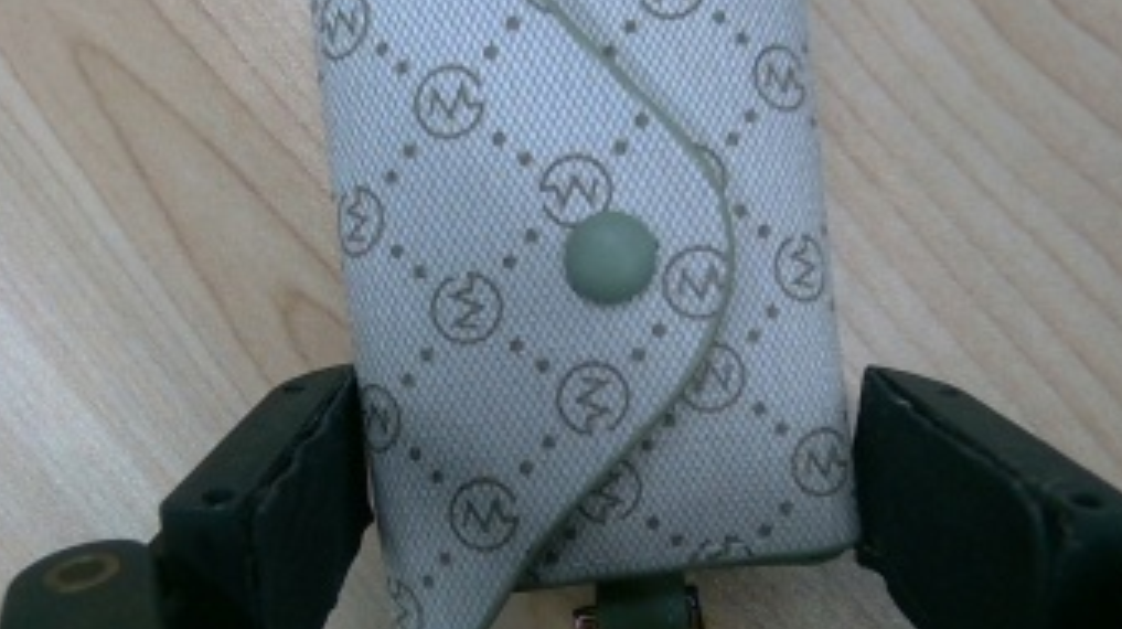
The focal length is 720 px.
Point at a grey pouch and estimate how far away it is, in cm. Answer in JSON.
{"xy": [590, 283], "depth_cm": 8.0}
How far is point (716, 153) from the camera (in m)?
0.074
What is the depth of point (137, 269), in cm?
11.0
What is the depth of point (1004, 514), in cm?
6.6
